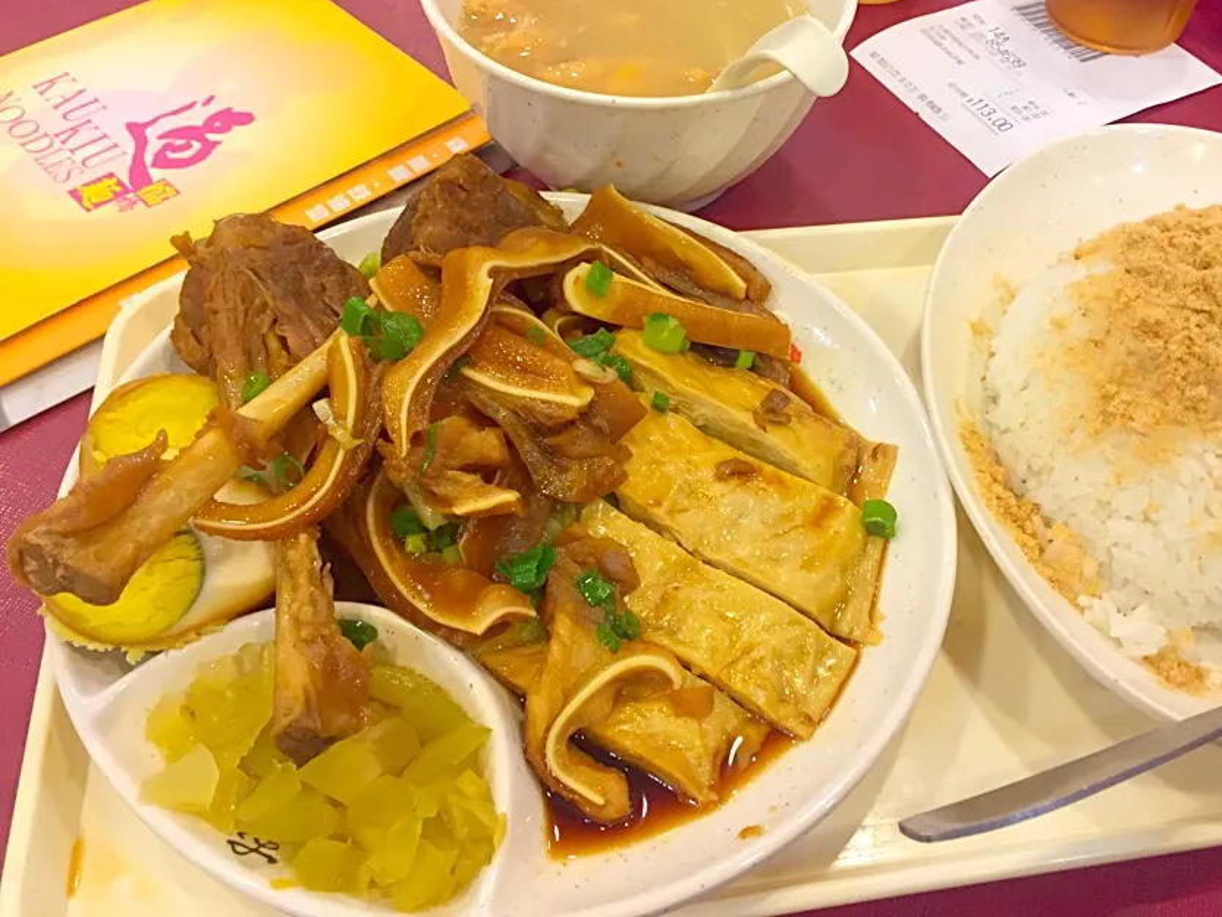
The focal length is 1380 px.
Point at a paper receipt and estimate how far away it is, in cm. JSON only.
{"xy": [1018, 77], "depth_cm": 52.5}
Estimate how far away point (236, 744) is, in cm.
30.8
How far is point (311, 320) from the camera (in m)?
0.346
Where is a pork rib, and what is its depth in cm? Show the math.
Position in the image: (311, 658)
Edges: (302, 531), (323, 749)
Span in the image = sqrt((323 - 302)^2 + (749 - 531)^2) = 219 px
Physical span ≈ 4.7 cm
Distance from the camera = focal length * physical span / span in the image = 1380 * 4.7 / 219 = 29.6 cm
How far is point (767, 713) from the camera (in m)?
0.332
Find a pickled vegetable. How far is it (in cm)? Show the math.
Position in the image: (417, 700)
Edges: (371, 669), (455, 726)
Span in the image = sqrt((455 - 371)^2 + (726 - 669)^2) = 102 px
Physical span ≈ 2.4 cm
Distance from the camera = focal length * physical span / span in the image = 1380 * 2.4 / 102 = 32.5 cm
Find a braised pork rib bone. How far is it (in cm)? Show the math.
Position in the image: (151, 501)
Edges: (31, 586), (339, 333)
Span in the image = sqrt((339 - 31)^2 + (586 - 333)^2) = 399 px
Physical span ≈ 8.6 cm
Distance from the camera = focal length * physical span / span in the image = 1380 * 8.6 / 399 = 29.7 cm
